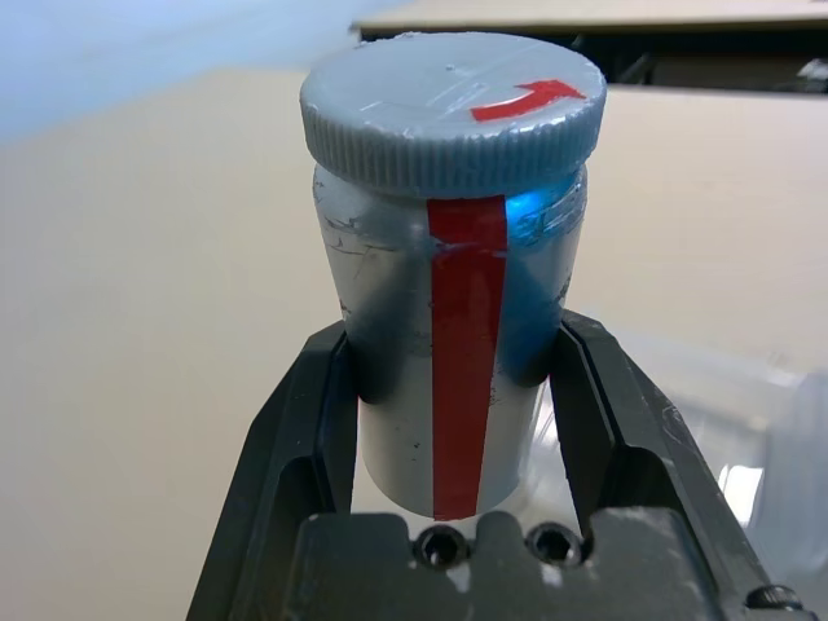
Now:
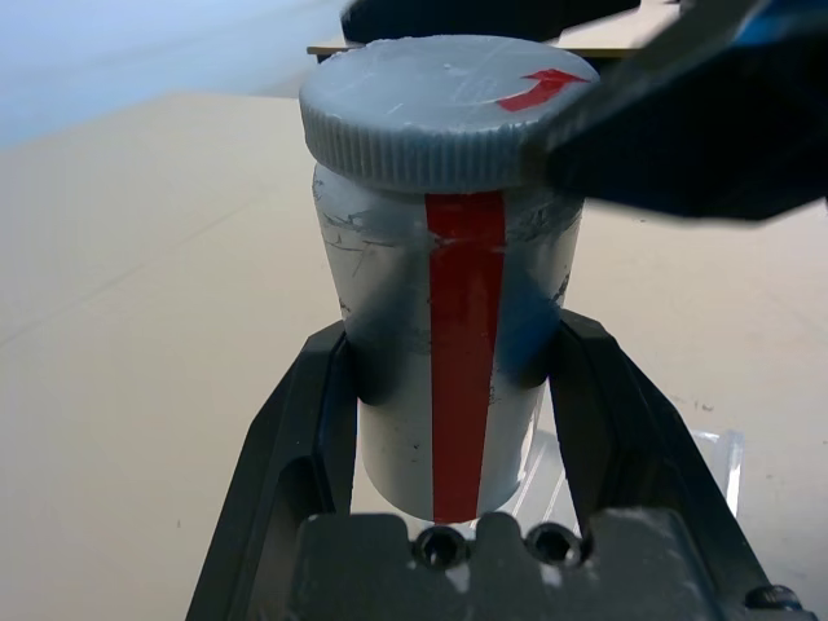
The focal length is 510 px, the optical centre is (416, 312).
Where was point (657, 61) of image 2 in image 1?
on the gripper
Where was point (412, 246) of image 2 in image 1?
moved
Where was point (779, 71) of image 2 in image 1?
out of view
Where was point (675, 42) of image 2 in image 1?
on the gripper
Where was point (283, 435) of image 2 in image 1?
on the gripper
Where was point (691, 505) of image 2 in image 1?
on the gripper
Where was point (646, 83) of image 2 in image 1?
on the gripper
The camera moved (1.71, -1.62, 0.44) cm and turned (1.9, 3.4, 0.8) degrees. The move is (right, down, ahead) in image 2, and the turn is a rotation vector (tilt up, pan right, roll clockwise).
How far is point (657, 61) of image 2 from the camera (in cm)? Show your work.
In image 1: it moves with the camera, so can't triangulate
Estimated depth ≈ 6.0 cm
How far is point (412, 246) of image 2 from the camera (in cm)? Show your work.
In image 1: it moved, so can't triangulate
Estimated depth ≈ 8.8 cm
